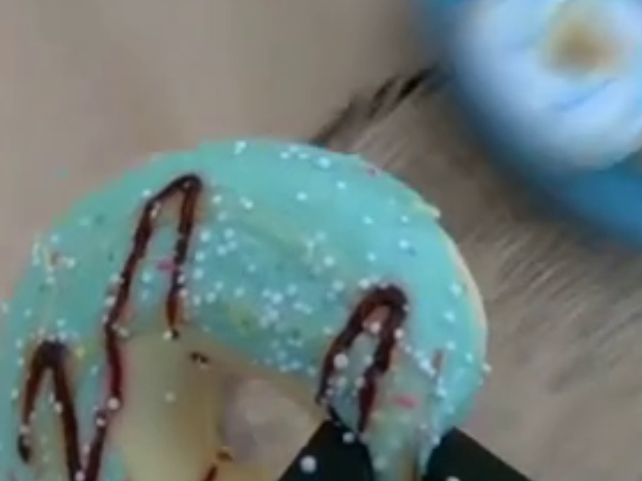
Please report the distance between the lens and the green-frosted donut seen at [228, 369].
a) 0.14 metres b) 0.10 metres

b)

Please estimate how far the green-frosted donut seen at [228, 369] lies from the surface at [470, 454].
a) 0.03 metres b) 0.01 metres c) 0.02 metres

a)

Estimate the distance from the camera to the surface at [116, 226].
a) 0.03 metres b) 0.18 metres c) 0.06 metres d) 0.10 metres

d)

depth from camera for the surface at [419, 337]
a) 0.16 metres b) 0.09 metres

b)

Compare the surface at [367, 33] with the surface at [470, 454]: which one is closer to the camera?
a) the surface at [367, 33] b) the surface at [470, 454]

b)

